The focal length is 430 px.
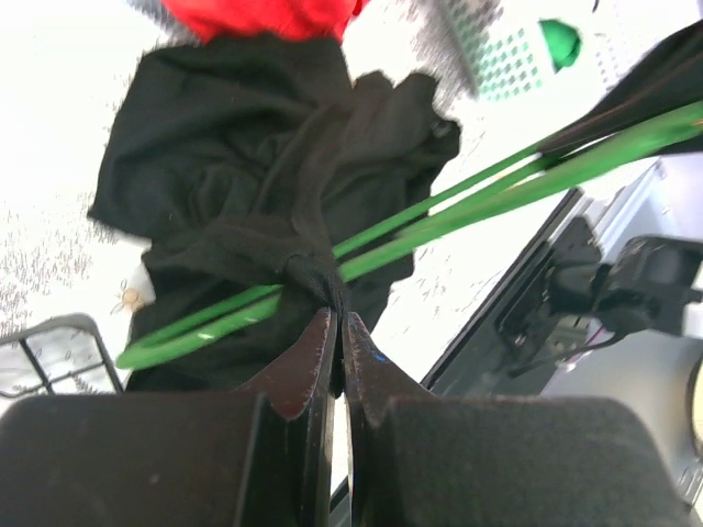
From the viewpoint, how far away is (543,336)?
487mm

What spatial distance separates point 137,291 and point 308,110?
6.73 inches

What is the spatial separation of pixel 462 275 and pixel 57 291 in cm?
34.2

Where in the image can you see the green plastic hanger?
(516, 194)

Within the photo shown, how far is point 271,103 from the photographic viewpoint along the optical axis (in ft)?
0.935

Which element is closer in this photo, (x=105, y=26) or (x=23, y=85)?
(x=23, y=85)

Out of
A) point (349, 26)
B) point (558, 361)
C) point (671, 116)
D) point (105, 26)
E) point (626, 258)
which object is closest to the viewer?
point (671, 116)

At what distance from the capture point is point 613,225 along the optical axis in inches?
22.34

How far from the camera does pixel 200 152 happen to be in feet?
0.931

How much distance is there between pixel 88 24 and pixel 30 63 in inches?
1.70

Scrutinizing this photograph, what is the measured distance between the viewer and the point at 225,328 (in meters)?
0.176

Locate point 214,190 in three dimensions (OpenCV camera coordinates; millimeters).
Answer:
(-83, -50, 277)

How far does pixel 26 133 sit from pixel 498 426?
313 mm

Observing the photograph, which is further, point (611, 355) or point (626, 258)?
point (611, 355)

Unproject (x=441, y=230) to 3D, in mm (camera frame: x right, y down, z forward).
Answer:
(38, -14, 166)

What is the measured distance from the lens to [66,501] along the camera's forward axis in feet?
0.095

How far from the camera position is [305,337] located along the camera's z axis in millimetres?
112

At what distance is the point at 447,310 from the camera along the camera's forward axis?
0.423m
